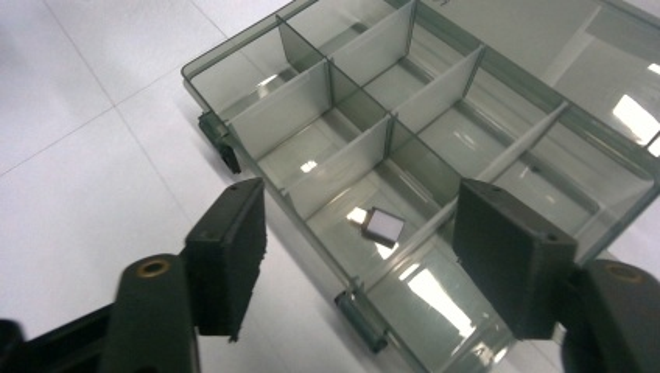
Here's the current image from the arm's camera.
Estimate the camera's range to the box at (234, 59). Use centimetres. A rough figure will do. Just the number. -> 20
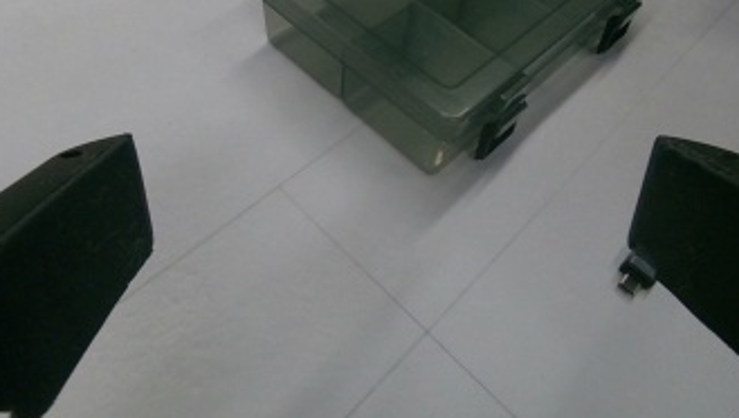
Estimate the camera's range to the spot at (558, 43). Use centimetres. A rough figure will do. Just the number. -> 23
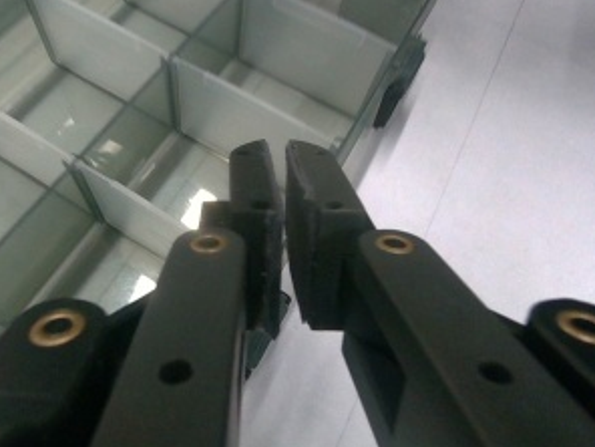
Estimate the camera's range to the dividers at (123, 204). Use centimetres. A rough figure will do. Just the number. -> 12
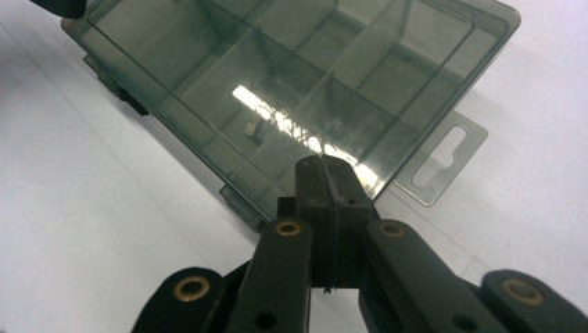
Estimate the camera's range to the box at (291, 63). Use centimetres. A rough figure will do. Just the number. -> 15
